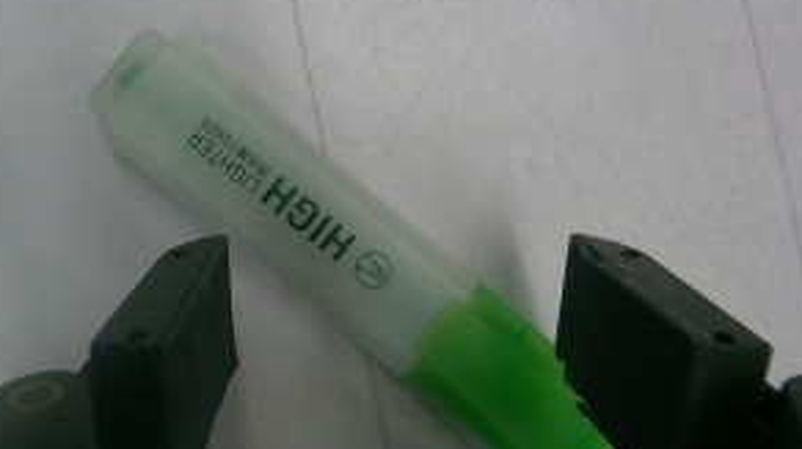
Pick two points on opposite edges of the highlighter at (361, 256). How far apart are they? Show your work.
Real size ≈ 2.3 cm
Edge pixels: (320, 307), (395, 216)
Size in pixels = √((395 - 320)² + (307 - 216)²) = 118 px
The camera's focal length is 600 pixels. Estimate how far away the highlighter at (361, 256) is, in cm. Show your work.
Depth = focal length · real size / size in pixels = 600 · 2.3 / 118 = 11.7 cm
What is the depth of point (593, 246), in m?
0.09
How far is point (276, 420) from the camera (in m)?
0.13
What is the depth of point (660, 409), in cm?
7.2
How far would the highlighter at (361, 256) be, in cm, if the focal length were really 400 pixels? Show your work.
Depth = focal length · real size / size in pixels = 400 · 2.3 / 118 = 7.8 cm
